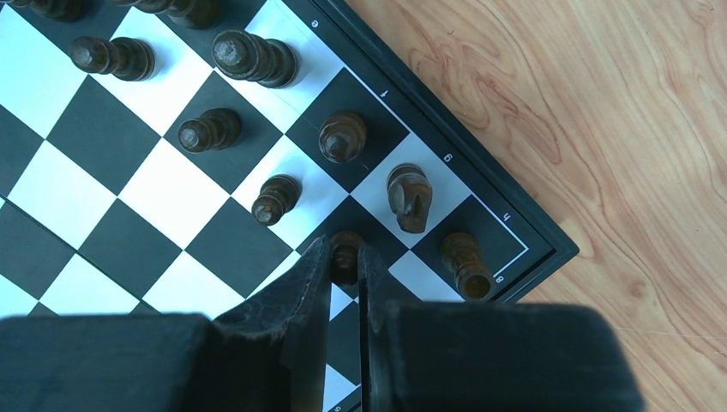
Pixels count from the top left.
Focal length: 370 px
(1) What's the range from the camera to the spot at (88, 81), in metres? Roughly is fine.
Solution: 0.14 m
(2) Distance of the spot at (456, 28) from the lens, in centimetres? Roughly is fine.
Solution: 15 cm
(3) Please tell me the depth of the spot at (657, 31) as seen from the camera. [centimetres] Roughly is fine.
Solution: 15 cm
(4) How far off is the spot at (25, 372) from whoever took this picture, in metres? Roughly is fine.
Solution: 0.03 m
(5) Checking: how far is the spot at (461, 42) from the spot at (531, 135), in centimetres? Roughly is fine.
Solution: 5 cm
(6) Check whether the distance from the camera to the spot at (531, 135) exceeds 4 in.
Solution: Yes
